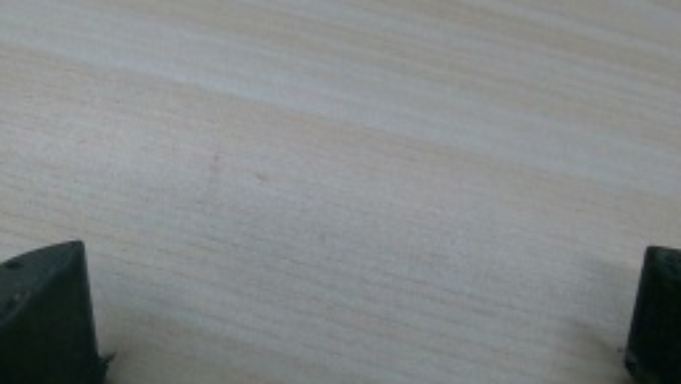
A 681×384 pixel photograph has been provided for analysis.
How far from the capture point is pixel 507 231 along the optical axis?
0.12 m

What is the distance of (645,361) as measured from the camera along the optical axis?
0.309 ft

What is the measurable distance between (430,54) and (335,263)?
5.8 centimetres

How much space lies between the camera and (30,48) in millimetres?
133

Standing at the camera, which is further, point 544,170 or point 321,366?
point 544,170

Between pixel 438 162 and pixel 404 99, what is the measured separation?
18 mm

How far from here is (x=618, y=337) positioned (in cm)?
10.5

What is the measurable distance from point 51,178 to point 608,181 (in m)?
0.12

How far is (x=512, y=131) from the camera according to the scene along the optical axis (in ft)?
0.42

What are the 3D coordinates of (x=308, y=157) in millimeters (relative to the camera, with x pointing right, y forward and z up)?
(-7, 121, 7)

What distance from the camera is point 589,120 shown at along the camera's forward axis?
0.425 ft

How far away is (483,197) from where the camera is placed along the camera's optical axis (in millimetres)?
118

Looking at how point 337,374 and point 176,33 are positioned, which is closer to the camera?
point 337,374

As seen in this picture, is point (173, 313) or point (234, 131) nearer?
point (173, 313)

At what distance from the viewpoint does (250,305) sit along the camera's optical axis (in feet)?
0.34

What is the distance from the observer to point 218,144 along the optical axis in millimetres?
122

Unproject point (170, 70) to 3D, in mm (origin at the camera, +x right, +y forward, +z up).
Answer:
(-39, 131, 28)

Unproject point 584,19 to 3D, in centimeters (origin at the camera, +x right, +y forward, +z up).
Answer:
(5.9, 14.5, 4.1)

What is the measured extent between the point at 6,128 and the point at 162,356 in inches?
2.50

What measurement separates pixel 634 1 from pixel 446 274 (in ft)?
0.30

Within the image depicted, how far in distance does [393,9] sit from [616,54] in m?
0.05
